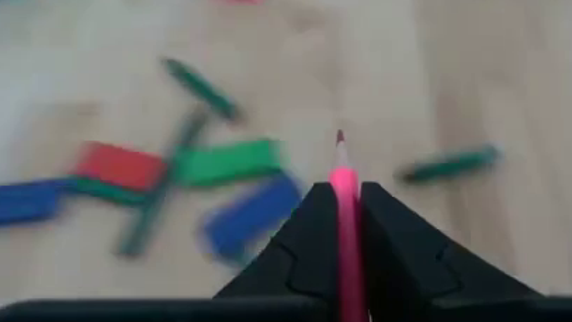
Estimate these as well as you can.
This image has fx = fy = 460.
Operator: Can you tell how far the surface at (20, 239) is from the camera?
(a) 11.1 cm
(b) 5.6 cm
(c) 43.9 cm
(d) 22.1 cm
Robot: d
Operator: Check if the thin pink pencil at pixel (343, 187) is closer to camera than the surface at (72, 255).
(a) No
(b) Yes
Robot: b
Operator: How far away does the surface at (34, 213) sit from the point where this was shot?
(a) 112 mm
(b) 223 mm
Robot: b
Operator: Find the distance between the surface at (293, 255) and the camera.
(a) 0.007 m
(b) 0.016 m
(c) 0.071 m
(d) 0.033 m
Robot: c
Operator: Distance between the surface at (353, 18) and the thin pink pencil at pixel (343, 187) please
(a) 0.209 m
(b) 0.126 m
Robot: a
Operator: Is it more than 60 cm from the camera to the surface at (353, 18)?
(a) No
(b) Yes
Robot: a
